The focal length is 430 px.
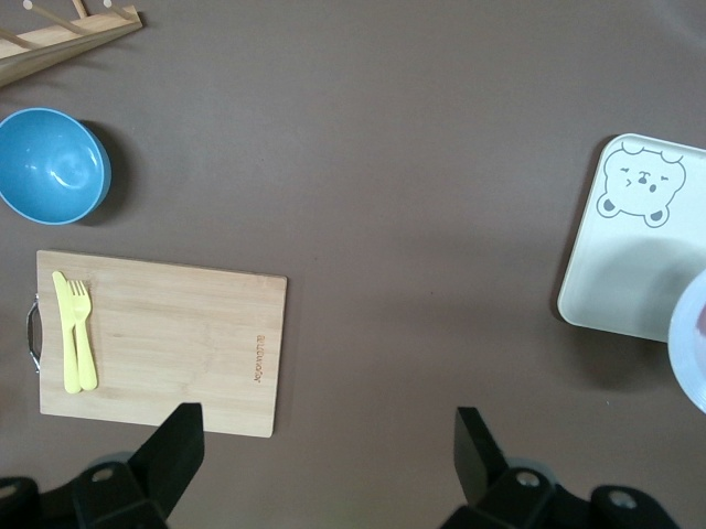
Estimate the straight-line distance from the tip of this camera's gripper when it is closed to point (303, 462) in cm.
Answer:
53.0

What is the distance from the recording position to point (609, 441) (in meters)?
0.65

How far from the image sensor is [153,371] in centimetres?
59.4

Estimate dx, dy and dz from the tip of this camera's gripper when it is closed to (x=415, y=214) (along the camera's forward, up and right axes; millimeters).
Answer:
(413, 136, 90)

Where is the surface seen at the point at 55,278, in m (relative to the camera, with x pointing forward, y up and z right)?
(0.560, -0.012, -0.397)

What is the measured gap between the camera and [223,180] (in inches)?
22.05

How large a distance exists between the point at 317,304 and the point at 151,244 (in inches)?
9.32

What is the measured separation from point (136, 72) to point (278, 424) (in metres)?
0.51

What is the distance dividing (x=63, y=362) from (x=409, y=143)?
0.56 meters

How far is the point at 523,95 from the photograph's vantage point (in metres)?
0.55

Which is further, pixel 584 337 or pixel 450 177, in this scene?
pixel 584 337

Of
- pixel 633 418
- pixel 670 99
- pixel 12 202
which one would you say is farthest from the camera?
pixel 633 418

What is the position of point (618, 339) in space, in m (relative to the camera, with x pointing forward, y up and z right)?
(0.618, -0.103, 0.382)

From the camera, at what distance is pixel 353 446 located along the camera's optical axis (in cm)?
63.6

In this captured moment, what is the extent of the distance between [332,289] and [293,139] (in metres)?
0.20

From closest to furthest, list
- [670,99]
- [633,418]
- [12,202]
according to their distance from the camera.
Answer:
[12,202] < [670,99] < [633,418]

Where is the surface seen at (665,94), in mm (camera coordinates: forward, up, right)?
(559, 231, 408)

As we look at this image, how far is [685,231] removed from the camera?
1.937ft

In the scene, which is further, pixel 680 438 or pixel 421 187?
pixel 680 438

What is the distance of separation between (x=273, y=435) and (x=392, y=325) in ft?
0.79

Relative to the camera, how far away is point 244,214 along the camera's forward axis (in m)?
0.57

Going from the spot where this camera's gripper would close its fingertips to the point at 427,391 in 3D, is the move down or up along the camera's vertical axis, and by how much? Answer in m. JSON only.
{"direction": "down", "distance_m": 0.117}

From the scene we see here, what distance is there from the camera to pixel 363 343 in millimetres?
607

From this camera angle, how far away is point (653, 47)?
548mm

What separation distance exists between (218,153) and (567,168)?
0.46m

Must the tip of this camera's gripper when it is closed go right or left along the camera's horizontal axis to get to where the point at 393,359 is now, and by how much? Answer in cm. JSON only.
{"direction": "right", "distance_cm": 6.3}
